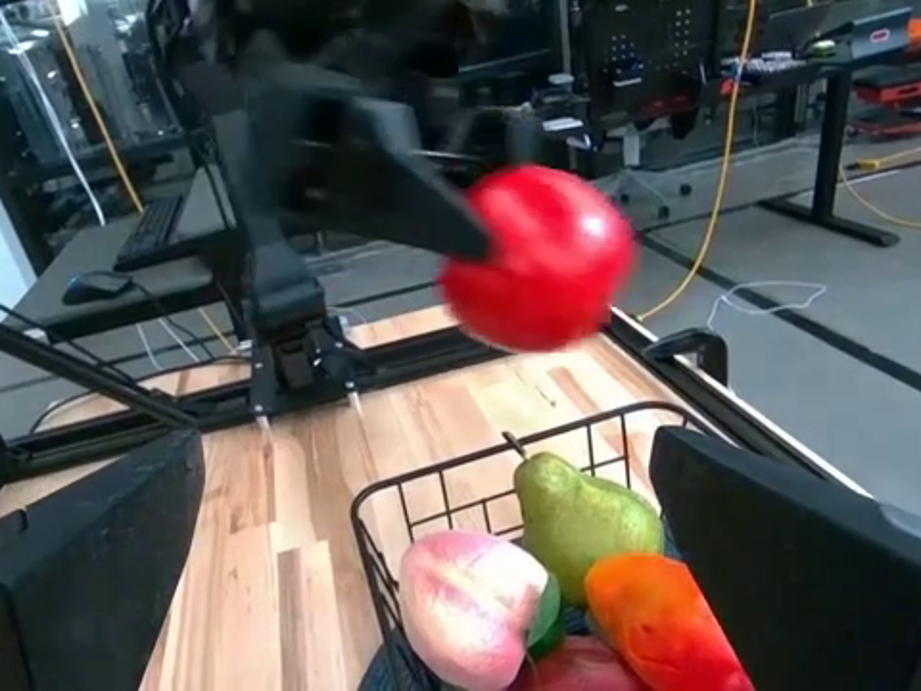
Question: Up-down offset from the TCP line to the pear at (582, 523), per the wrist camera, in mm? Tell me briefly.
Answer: Shift 159 millimetres down to line up.

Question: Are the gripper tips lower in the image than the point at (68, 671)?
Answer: No.

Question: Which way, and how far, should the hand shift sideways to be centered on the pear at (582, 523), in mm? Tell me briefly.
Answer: I'd say 103 millimetres right.

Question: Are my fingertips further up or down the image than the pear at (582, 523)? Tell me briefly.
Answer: In the image, the fingertips appear further up.

